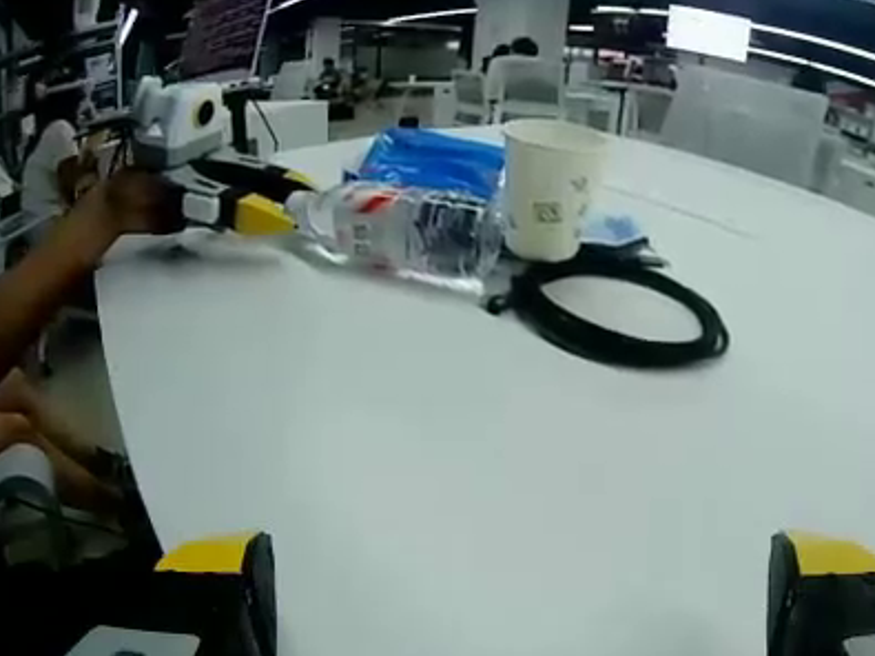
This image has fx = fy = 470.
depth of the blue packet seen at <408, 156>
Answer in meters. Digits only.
0.376

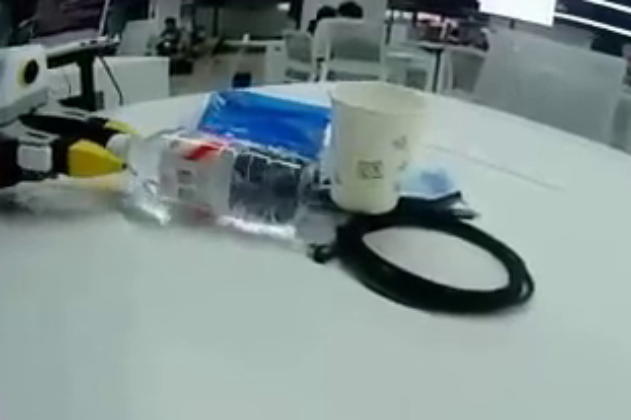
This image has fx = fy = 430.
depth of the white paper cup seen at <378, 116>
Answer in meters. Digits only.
0.268

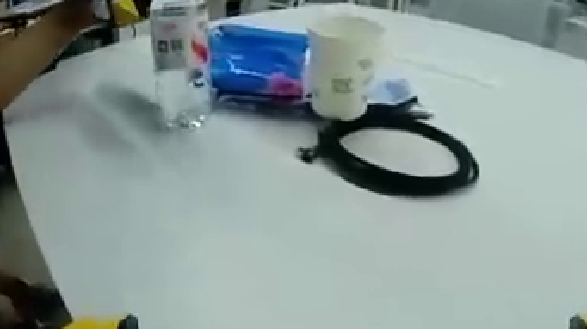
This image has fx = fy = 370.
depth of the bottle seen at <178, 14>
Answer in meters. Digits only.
0.292

